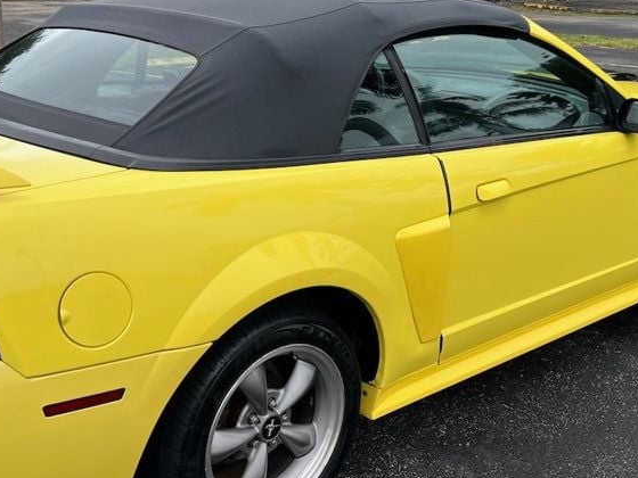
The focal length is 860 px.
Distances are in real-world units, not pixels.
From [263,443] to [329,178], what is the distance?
0.80m

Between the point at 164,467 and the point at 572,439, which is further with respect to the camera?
the point at 572,439

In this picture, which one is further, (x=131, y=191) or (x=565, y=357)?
(x=565, y=357)

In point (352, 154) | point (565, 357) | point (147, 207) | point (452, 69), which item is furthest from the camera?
point (565, 357)

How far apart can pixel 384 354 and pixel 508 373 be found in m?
1.21

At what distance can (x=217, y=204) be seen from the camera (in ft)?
7.26

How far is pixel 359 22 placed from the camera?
9.14 ft

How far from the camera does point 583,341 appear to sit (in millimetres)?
4103

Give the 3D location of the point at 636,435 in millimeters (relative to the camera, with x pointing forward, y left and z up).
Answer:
(3296, -1155, -718)

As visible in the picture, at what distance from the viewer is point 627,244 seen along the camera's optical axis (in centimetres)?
366

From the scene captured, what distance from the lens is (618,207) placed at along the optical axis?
354cm

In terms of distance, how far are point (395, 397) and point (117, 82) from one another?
4.46ft

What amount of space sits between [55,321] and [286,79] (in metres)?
1.03

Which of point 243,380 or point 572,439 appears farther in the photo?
point 572,439

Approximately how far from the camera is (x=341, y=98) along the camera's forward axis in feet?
8.61

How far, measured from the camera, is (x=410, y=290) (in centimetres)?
273

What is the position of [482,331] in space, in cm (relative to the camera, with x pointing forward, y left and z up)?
(308, -57, -32)

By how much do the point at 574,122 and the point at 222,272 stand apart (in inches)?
72.1

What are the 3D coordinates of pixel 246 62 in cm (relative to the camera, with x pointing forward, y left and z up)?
(251, 21, 52)

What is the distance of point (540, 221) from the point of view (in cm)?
316

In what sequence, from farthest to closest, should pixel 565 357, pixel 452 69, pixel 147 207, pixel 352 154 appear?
1. pixel 565 357
2. pixel 452 69
3. pixel 352 154
4. pixel 147 207

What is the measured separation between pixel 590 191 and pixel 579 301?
1.49ft

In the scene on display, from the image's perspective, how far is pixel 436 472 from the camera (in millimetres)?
2975
